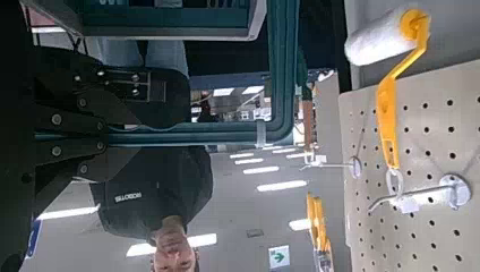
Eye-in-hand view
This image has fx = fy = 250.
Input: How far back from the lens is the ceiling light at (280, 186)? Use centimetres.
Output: 445.1 cm
